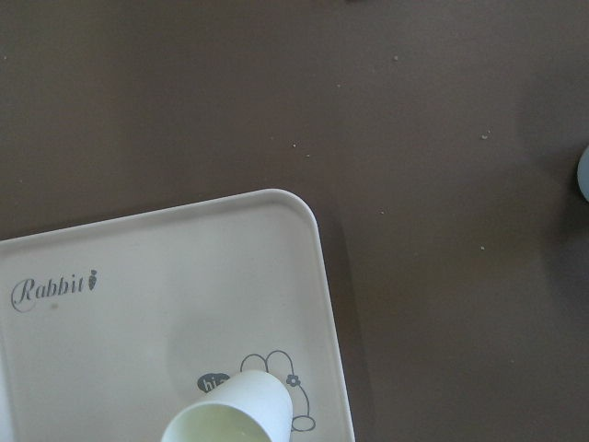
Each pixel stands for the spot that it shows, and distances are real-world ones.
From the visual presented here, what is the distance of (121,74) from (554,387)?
40.0cm

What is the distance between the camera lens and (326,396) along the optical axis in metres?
0.318

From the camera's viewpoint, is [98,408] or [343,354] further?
[98,408]

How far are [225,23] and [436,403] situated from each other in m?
0.325

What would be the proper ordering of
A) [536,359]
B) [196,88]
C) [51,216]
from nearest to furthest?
[536,359] < [196,88] < [51,216]

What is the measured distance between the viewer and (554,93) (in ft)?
0.945

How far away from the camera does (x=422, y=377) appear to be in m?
0.306

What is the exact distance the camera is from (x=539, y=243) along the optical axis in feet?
0.954

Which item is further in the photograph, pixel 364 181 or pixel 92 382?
pixel 92 382

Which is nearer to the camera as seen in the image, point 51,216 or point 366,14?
point 366,14

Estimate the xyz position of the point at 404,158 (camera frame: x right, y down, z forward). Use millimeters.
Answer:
(79, -44, 307)

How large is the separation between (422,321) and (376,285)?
41 millimetres

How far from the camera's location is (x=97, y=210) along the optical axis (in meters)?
0.354

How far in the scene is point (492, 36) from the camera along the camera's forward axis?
295mm

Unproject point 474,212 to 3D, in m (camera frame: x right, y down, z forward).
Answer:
(0.125, -0.005, 0.298)

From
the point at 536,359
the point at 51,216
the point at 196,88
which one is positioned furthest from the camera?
the point at 51,216

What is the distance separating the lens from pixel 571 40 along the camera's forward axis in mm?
286

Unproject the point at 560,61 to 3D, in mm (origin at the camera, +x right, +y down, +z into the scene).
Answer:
(179, -107, 287)

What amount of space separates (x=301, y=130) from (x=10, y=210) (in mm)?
264

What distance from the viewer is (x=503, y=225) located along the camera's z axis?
0.968ft

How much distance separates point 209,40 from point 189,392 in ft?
0.915

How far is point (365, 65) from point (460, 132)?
8.3 cm

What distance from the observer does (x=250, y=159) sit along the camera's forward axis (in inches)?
12.94
